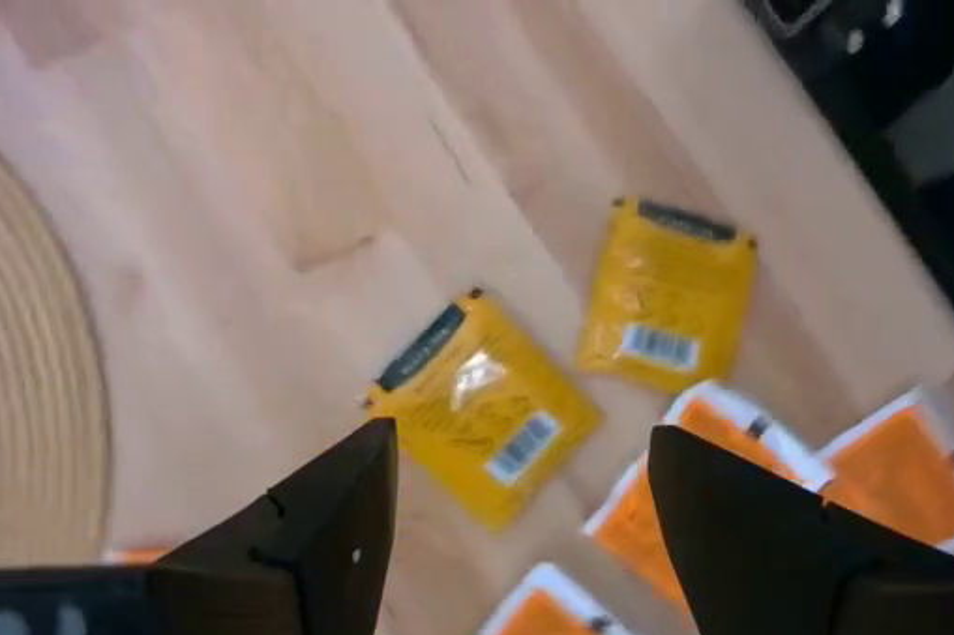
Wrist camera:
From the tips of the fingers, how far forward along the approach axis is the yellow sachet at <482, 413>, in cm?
11.5

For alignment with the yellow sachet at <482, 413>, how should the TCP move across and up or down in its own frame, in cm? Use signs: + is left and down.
[+0.9, +5.0]

